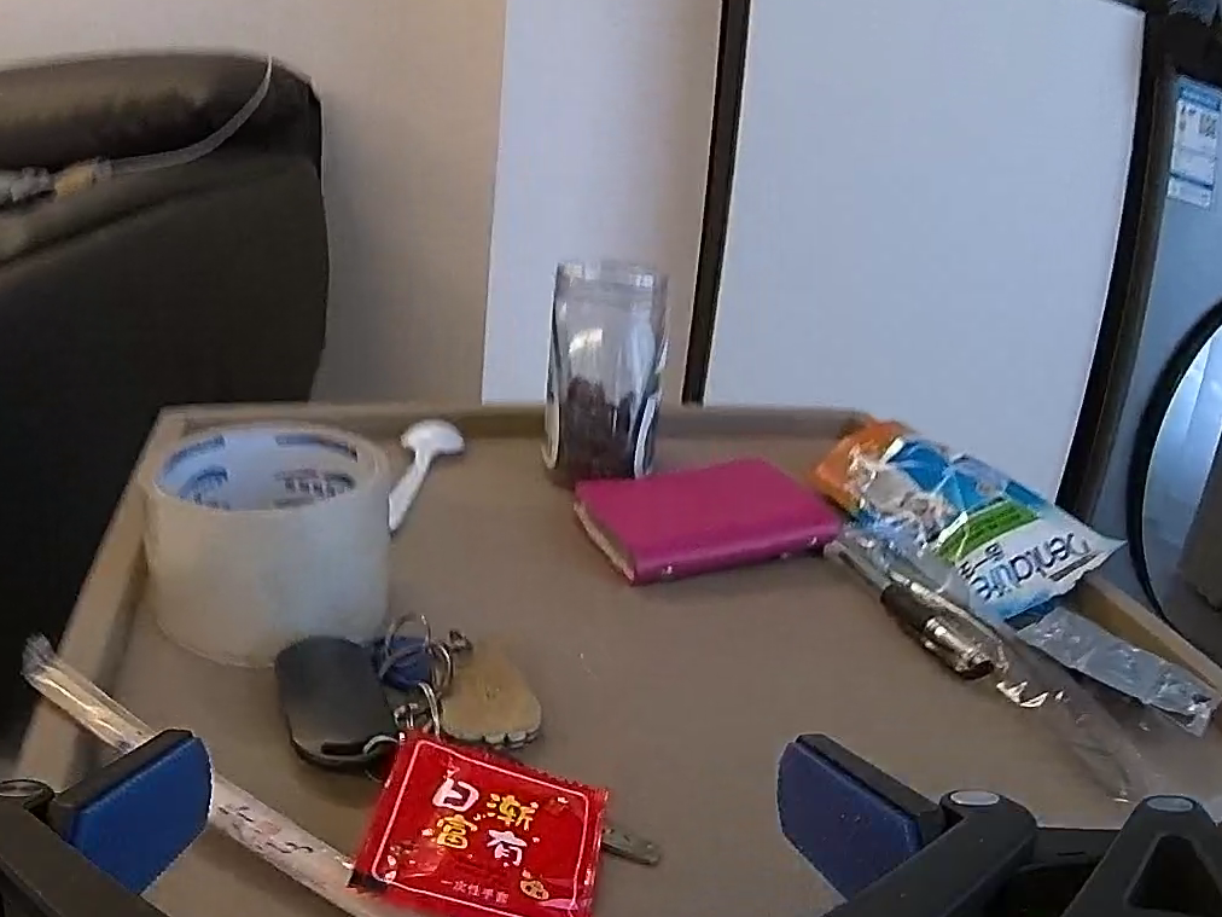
If the photo is flipped horizontally, on which side of the red packet at pixel (475,837) would the tape roll appear: right or left?
right
Going by the picture, should the tape roll be shifted right or left to make it more off-centre?
left
